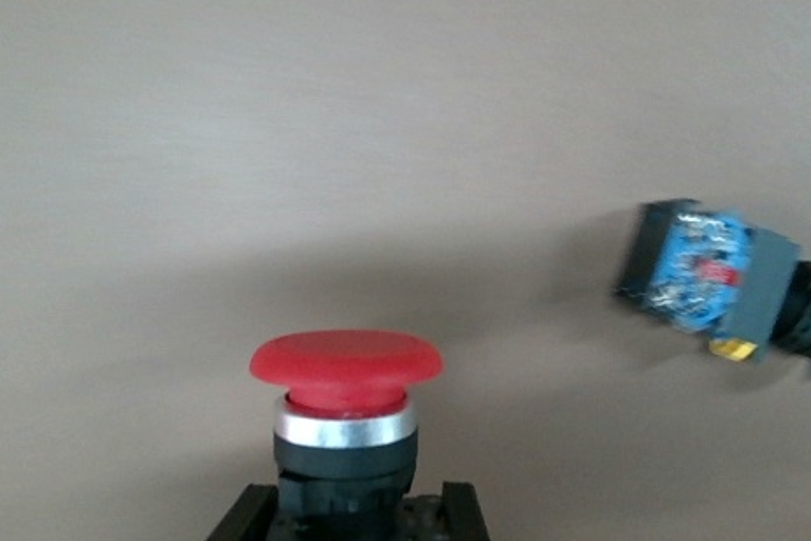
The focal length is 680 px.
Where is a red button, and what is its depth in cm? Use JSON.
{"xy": [336, 371], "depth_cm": 13.6}
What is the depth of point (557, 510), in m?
0.225
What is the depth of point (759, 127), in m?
0.221
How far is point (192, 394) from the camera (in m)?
0.214
